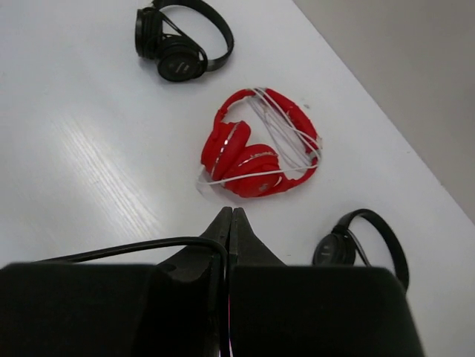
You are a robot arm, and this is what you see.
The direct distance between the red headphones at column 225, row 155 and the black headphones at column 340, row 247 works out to 20.6 centimeters.
